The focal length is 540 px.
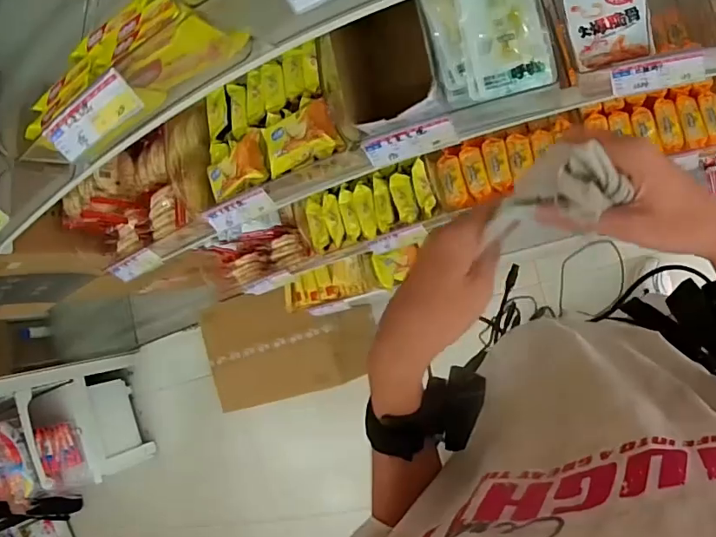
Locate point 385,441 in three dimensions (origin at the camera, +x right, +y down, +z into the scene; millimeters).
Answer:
(16, 126, 383)

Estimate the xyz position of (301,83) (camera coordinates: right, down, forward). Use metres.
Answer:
(-0.089, -0.241, 0.686)

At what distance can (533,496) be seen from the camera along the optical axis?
0.280 meters

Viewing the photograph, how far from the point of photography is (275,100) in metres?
0.691

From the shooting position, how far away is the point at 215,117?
2.410 ft

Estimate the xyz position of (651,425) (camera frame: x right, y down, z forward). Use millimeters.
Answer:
(183, 102, 292)

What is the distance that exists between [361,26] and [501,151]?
30.4 centimetres

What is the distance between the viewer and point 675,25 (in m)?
0.729

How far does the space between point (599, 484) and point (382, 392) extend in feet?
0.571

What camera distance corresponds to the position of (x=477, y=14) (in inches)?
19.91

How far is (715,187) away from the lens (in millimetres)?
909

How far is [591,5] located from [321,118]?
1.083 feet

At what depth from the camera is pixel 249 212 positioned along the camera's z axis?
67.3 cm

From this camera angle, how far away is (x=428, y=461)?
0.399 meters

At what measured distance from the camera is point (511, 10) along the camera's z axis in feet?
1.629
